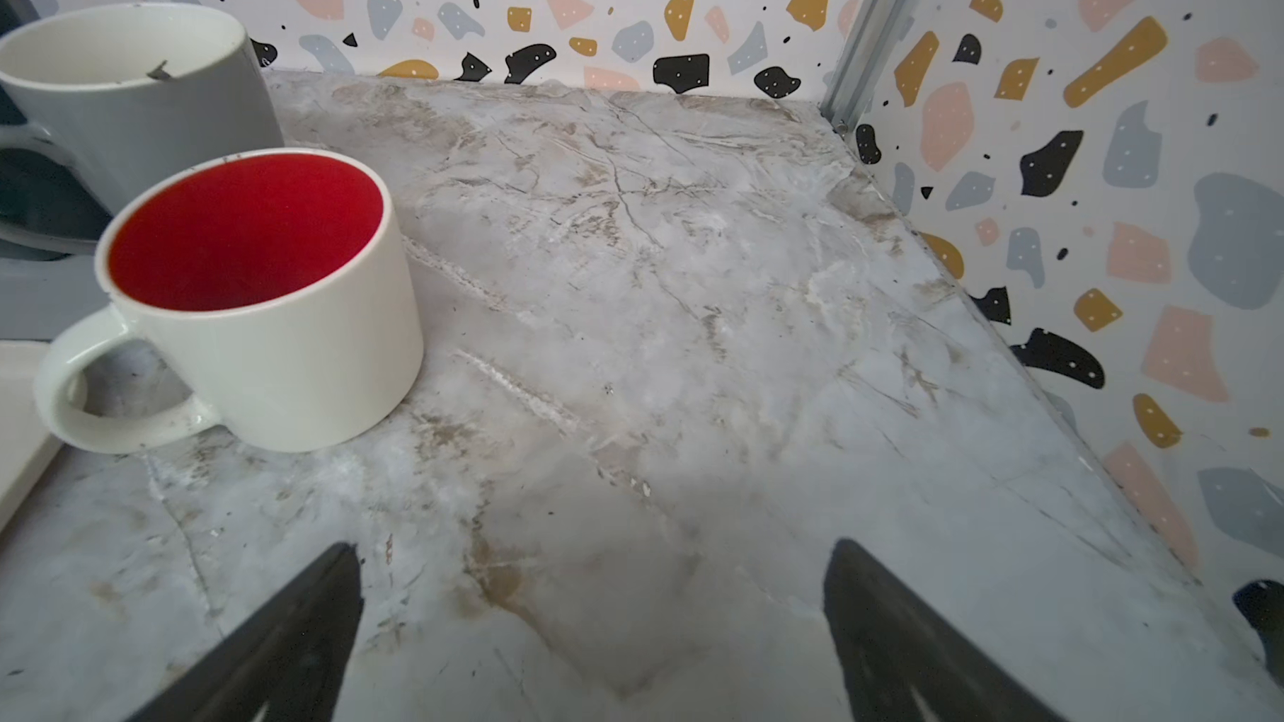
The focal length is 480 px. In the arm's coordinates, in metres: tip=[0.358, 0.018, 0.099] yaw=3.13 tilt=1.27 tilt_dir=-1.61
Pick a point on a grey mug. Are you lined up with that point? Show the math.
Grey mug: pixel (138, 93)
Spot straight below the gripper: (564, 665)
Error right in the image ≈ -0.163 m
Error up in the image ≈ 0.139 m
Image right, in the arm's axes = (cos(yaw), sin(yaw)) = (cos(3.13), sin(3.13)) = (-1.000, 0.012)
Image up, in the arm's axes = (-sin(yaw), cos(yaw)) = (-0.012, -1.000)
Move = error right · image right + error up · image up = -0.163 · (-1.000, 0.012) + 0.139 · (-0.012, -1.000) = (0.161, -0.141) m
New position = tip + move = (0.358, 0.018) + (0.161, -0.141) = (0.519, -0.123) m
Length of the move = √(0.161² + (-0.141)²) = 0.214 m
Lined up (within 0.02 m)? 0.214 ≥ 0.02, so no
